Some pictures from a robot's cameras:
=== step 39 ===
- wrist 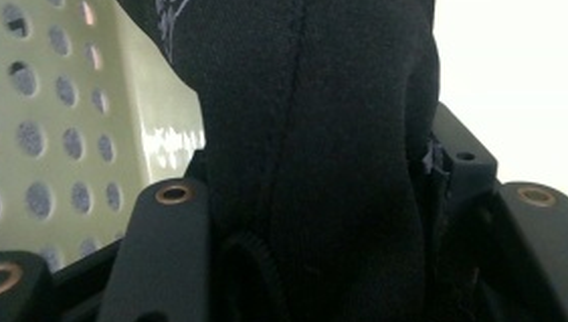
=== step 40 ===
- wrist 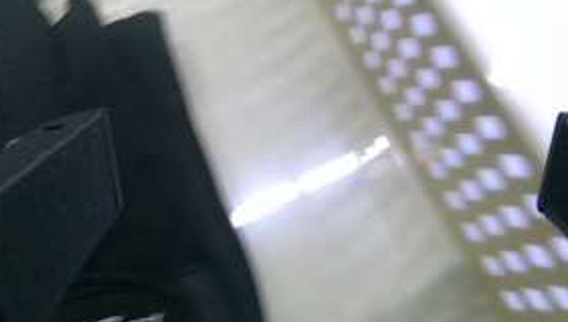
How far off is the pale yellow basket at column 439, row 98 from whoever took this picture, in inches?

7 in

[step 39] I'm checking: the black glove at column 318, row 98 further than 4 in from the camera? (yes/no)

no

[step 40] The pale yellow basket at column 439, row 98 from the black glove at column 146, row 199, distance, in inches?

5 in

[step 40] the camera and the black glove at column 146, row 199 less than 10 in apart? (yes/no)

yes

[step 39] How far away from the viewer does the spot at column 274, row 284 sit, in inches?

3 in

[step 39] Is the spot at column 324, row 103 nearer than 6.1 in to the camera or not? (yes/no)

yes

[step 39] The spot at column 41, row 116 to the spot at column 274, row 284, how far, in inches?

3 in

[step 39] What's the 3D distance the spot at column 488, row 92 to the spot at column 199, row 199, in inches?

4 in

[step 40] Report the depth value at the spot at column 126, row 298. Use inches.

6 in

